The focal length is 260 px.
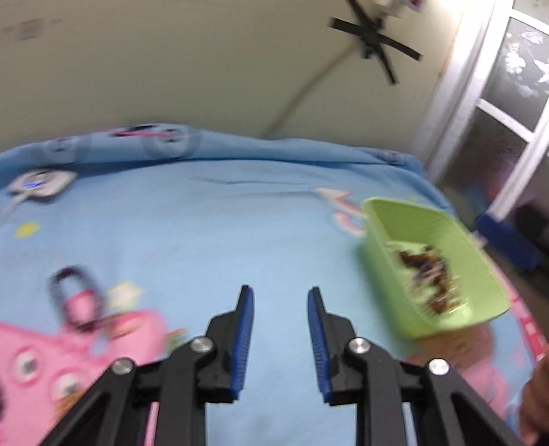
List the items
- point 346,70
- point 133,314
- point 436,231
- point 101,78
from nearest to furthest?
point 133,314 < point 101,78 < point 436,231 < point 346,70

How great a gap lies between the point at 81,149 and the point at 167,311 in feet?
0.796

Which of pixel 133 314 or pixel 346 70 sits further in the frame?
pixel 346 70

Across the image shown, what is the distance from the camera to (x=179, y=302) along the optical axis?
0.193m

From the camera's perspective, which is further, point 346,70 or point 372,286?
point 346,70

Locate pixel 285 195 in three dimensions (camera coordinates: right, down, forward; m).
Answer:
(0.014, -0.036, 0.343)

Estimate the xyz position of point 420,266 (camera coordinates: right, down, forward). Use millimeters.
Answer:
(173, 51, 276)

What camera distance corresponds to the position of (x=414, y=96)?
0.472 m

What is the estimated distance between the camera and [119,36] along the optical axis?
21.8cm

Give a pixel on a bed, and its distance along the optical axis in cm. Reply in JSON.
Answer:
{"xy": [189, 229], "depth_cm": 25.9}

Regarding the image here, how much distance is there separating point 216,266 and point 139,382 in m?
0.171

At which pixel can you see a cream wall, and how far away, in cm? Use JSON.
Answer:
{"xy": [146, 48], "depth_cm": 24.6}

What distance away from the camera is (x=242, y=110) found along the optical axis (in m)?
0.367

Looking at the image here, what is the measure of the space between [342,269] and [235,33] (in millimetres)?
324

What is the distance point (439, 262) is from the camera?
0.945 feet

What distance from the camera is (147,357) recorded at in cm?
15.2

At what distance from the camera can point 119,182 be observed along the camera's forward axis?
284mm

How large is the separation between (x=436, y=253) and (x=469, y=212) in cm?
31.5

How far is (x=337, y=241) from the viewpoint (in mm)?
300
